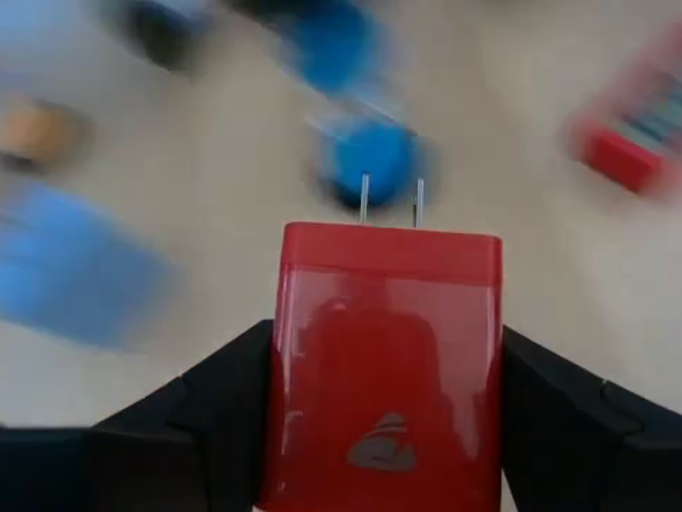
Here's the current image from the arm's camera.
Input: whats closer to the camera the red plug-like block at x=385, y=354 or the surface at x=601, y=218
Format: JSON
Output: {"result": "red plug-like block at x=385, y=354"}
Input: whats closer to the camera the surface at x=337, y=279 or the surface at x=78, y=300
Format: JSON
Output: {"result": "surface at x=337, y=279"}
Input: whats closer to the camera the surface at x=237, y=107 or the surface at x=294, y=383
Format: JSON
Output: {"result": "surface at x=294, y=383"}
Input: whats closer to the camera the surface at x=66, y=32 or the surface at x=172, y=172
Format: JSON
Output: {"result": "surface at x=172, y=172"}
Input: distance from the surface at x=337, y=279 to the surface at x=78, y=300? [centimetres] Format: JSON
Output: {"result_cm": 11.7}
